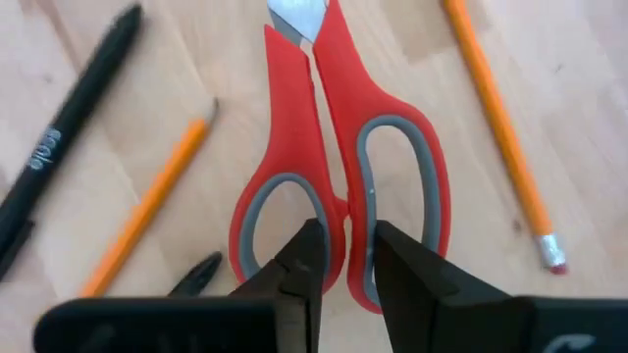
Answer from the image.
depth at the point at <26, 255>	13cm
depth reading for the point at <90, 227>	14cm
estimated depth of the point at <391, 241>	9cm
the point at <207, 242> z distance from camera	14cm
farther object (the point at <564, 72> | the point at <124, 262>)	the point at <564, 72>
depth to the point at <78, 25>	15cm
Euclidean distance the point at <564, 72> to the point at <26, 255>	27cm
